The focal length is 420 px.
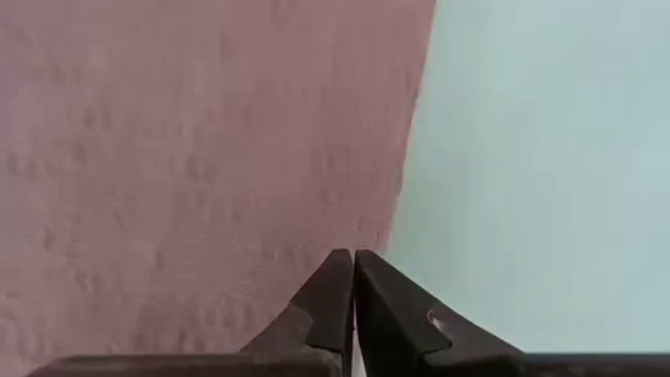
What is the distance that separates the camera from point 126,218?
130 millimetres

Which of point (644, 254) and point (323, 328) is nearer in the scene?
point (323, 328)

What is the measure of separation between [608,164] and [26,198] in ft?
0.76

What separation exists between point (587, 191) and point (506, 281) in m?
0.06

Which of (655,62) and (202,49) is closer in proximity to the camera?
(202,49)

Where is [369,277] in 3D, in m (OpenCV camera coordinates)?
(0.007, 0.019, 0.087)

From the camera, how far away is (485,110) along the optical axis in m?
0.18

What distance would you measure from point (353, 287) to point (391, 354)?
18mm

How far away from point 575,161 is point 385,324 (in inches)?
6.12

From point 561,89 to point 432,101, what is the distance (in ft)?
0.20

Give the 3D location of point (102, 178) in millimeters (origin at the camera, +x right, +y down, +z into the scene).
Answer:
(-75, -3, 130)

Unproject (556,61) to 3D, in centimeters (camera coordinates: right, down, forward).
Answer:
(9.7, -5.6, 18.9)

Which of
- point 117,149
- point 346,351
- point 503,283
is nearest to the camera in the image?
point 346,351

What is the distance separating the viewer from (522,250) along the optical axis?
186 millimetres

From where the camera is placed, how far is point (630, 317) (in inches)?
7.55

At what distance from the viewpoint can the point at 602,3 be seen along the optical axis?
0.633ft

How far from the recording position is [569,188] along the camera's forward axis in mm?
189

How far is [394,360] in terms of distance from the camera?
70 millimetres

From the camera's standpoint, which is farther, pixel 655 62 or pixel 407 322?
pixel 655 62

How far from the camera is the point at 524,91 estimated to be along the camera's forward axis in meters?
0.19

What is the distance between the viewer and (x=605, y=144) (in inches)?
7.57

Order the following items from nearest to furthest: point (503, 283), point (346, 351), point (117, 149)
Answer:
point (346, 351) < point (117, 149) < point (503, 283)

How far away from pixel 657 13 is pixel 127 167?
23.5 cm
